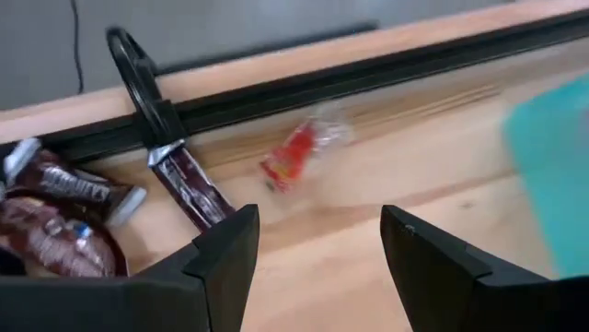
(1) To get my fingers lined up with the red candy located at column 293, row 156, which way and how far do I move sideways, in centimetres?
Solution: Left: 1.3 cm.
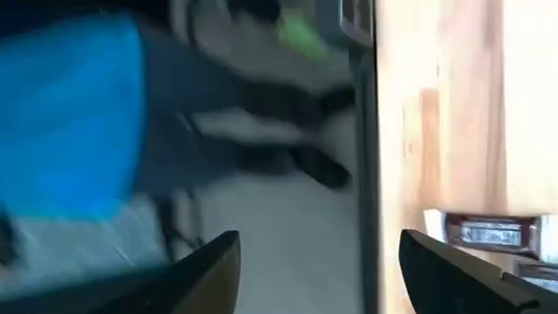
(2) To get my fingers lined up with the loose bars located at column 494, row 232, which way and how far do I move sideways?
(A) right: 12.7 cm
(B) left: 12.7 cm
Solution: A
